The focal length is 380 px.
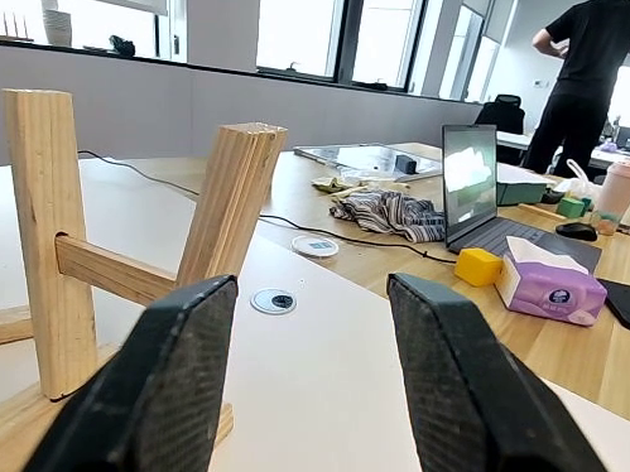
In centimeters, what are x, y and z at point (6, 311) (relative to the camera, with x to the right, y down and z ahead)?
(-31.3, 7.6, 38.0)

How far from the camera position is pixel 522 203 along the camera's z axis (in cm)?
128.9

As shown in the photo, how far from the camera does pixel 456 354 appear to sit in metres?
0.063

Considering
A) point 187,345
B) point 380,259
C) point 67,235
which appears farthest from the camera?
point 380,259

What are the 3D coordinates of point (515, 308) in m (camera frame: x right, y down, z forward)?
(0.307, 0.112, 0.588)

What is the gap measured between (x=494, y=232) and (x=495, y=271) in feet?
1.005

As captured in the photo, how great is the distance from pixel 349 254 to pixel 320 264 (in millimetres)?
80

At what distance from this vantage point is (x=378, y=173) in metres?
1.319

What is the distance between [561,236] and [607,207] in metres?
0.248

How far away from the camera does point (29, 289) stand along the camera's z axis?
26.2cm

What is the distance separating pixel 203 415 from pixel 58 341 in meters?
0.258

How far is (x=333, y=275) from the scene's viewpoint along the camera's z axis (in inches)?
22.97

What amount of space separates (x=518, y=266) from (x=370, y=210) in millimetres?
346

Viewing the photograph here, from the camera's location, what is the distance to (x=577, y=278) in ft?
1.899

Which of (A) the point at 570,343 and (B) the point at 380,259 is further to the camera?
(B) the point at 380,259

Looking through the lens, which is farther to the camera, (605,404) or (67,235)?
(605,404)

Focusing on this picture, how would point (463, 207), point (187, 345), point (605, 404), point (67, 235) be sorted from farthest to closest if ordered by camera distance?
point (463, 207) → point (605, 404) → point (67, 235) → point (187, 345)

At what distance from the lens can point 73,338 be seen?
0.914 ft

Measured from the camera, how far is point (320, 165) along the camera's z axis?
1431 mm

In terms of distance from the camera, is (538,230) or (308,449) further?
(538,230)

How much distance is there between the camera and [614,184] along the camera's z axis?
1091 millimetres

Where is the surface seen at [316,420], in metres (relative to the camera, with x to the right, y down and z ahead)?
(0.001, 0.161, 0.321)

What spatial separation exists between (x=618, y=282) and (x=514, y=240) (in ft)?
0.842
